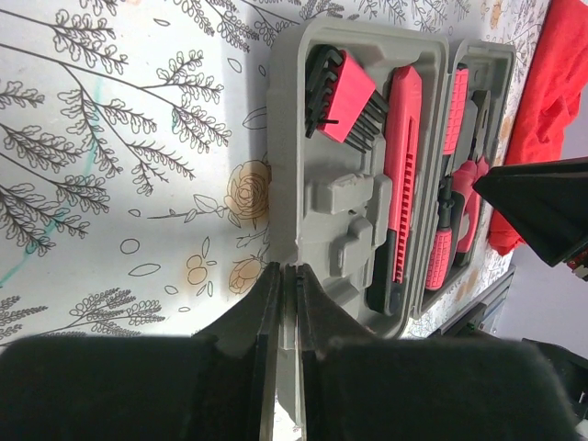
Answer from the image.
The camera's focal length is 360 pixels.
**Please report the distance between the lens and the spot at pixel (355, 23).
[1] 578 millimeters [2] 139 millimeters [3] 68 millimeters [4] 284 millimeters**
2

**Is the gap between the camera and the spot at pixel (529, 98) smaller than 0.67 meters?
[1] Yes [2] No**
1

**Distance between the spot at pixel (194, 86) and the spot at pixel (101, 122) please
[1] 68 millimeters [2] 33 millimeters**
2

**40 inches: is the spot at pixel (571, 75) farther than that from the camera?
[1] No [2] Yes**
1

